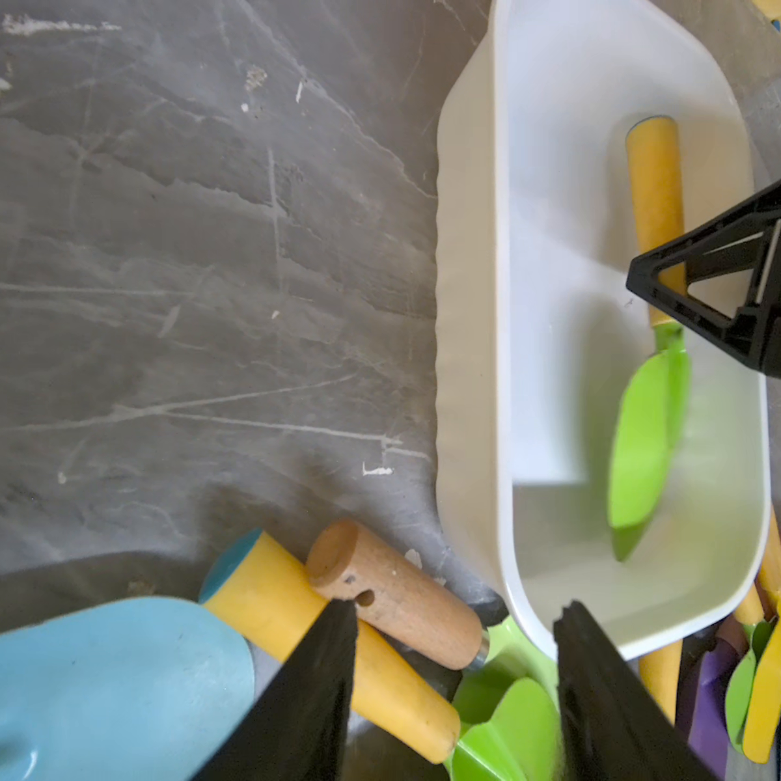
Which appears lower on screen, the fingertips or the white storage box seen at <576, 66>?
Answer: The fingertips
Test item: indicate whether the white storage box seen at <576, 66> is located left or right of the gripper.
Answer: Right
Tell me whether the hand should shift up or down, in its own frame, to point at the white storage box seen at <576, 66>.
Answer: Up
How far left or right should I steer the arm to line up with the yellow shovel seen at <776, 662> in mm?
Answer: Right 210 mm
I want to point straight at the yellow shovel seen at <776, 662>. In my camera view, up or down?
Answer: Down
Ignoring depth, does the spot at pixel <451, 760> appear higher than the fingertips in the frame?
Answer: No
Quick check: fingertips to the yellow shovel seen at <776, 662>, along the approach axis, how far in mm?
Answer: Approximately 108 mm
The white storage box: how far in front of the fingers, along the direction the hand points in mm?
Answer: Approximately 187 mm
